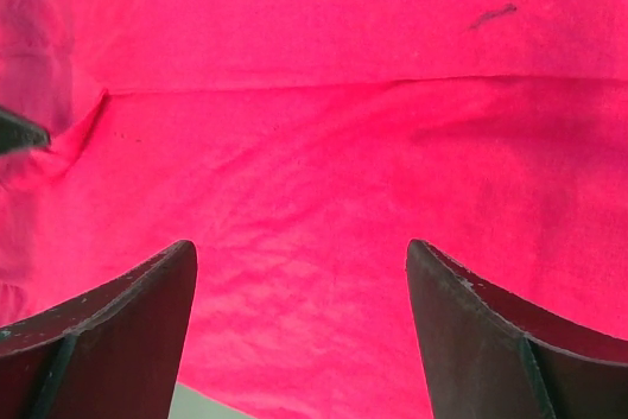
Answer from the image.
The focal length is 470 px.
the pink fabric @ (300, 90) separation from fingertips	5.7 inches
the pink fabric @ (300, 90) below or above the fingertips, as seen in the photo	above
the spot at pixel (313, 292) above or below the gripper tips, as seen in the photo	below
